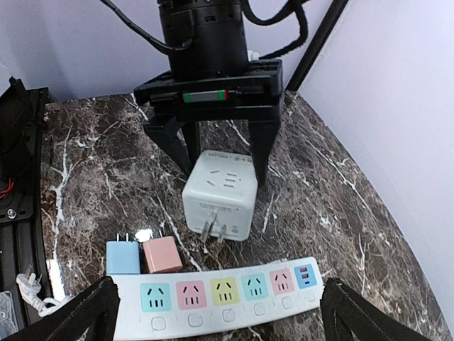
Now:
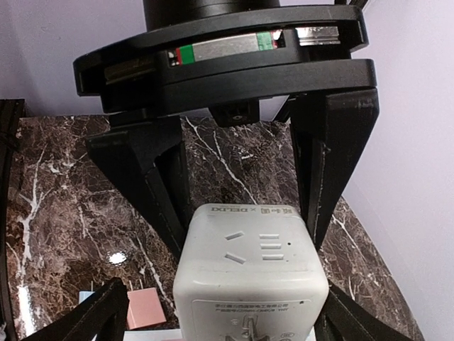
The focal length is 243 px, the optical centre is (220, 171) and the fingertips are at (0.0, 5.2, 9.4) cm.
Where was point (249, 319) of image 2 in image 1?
[214, 213]
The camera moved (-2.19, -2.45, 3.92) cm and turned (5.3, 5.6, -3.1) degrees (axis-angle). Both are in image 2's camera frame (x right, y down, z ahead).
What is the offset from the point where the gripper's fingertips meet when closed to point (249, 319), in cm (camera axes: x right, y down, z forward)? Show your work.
Same point in image 1: (214, 213)
Lens distortion: too large to triangulate
Depth: about 7.8 cm
Right of the camera: about 1.1 cm
Down from the camera: about 5.4 cm
Offset = (right, down, depth) - fingertips = (1.1, 5.4, 7.8) - (0.0, 5.2, 9.4) = (1.1, 0.2, -1.6) cm
Between the fingers? yes
